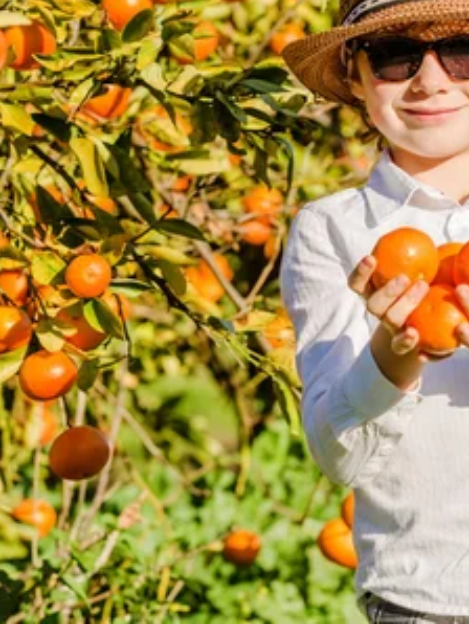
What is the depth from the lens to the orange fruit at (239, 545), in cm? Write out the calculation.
Opposite edges: (221, 547), (261, 547)
Real span across the view ≈ 7.7 cm
Span in pixels = 261 − 221 = 40 px
Focal length ≈ 1360 px
Distance from the camera = focal length × real span ÷ span in pixels = 1360 × 7.7 ÷ 40 = 261.8 cm
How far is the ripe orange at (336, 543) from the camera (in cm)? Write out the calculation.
Opposite edges: (338, 517), (339, 566)
Real span across the view ≈ 8.2 cm
Span in pixels = √((339 − 338)² + (566 − 517)²) = 49 px
Distance from the camera = focal length × real span ÷ span in pixels = 1360 × 8.2 ÷ 49 = 227.6 cm
